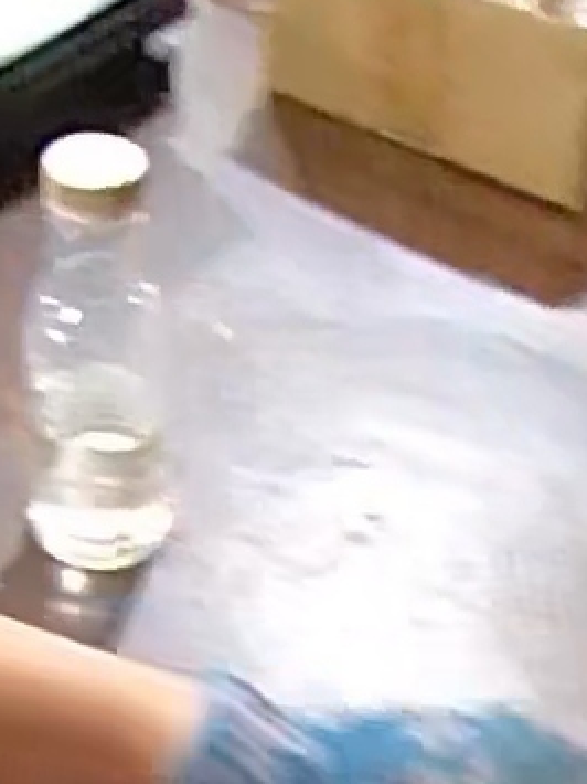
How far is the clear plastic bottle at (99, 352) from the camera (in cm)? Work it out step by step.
Opposite edges: (88, 132), (102, 571)
Physical size ≈ 19.6 cm
Size in the image = √((102 - 88)² + (571 - 132)²) = 439 px
Focal length ≈ 1470 px
Distance from the camera = focal length × physical size / size in the image = 1470 × 19.6 / 439 = 65.6 cm
